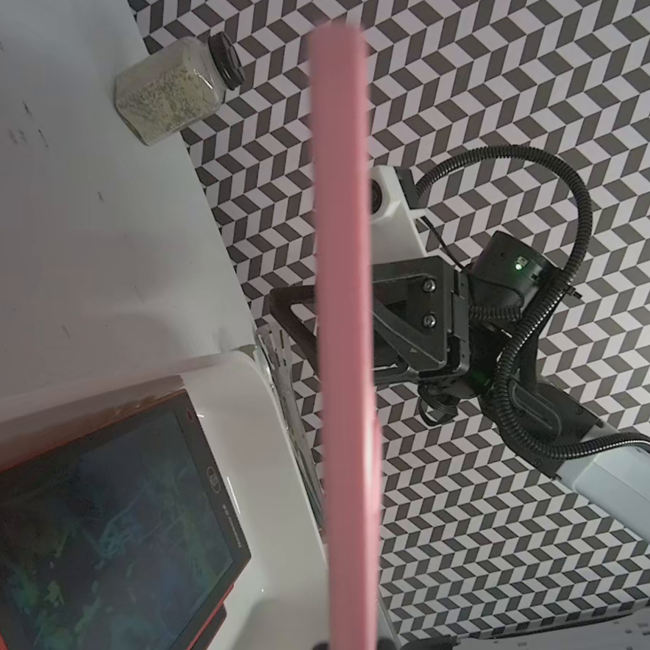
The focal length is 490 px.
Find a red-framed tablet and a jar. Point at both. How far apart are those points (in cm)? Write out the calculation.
Red-framed tablet: pixel (81, 559), depth ≈ 25.1 cm
Jar: pixel (170, 90), depth ≈ 46.2 cm
Gap in the image plane ≈ 33.3 cm
Depth gap = 46.2 - 25.1 = 21.1 cm
Straight-line distance = √(gap in the image plane² + depth gap²) = √(33.3² + 21.1²) = 39.4 cm
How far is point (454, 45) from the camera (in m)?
0.57
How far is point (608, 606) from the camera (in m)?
0.76
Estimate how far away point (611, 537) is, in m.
0.73
